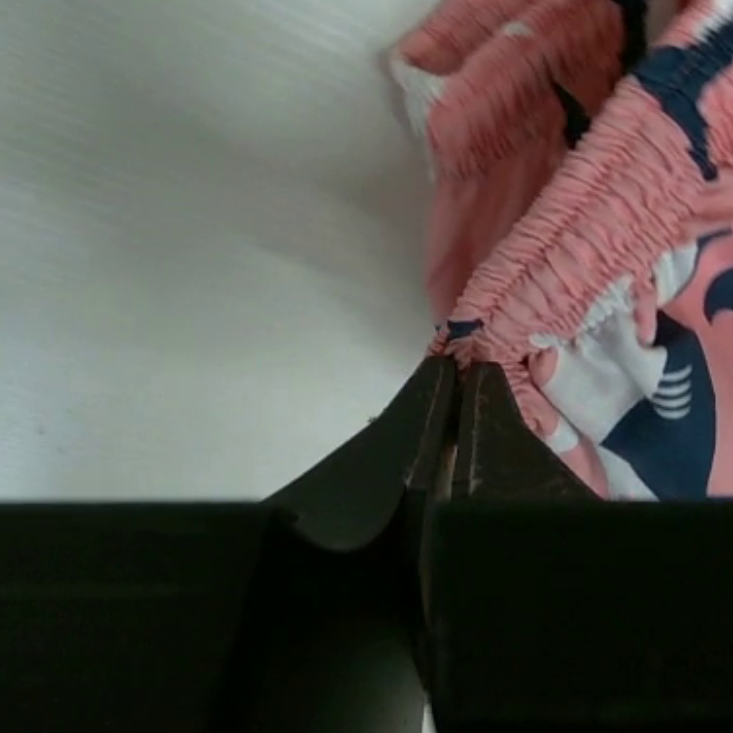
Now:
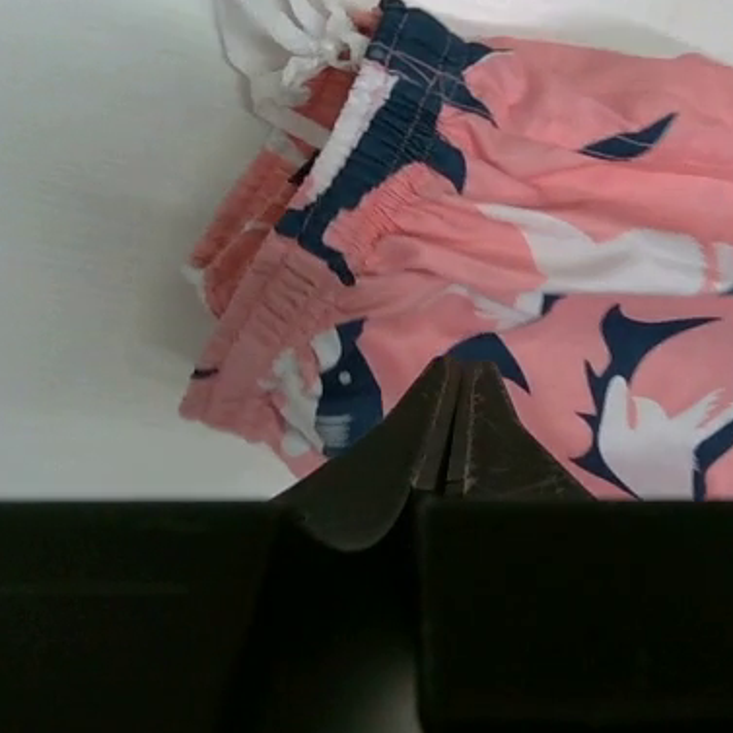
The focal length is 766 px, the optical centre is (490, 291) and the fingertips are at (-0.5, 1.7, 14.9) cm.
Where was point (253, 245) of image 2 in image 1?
[512, 65]
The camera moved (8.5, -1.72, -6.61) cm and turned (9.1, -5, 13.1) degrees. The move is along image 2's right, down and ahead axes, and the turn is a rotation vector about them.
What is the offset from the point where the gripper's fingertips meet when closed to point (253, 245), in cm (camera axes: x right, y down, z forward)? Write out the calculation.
Match in image 1: (512, 65)
Lens distortion: small
Without the rotation = (512, 65) rotated by (-9.1, 5, -13.1) degrees = (540, 184)
Disparity in x = 540 - 253 = 287 px
Pixels from centre = 540 - 490 = 50 px
Depth = (focal length × move right - pixels from centre × move ahead) / disparity = (766 × 8.5 - 50 × (-6.61)) / 287 = (6511 - (-330.5)) / 287 = 6841.5 / 287 = 23.8 cm
Right of the camera = (x - centre x) × depth / focal length = (253 - 490) × 23.8 / 766 = -7.4 cm
Down from the camera = (y - centre y) × depth / focal length = (245 - 291) × 23.8 / 766 = -1.4 cm
Offset = (right, down, depth) - fingertips = (-7.4, -1.4, 23.8) - (-0.5, 1.7, 14.9) = (-6.9, -3.1, 8.9) cm
Would closing now pinch that exact spot? no
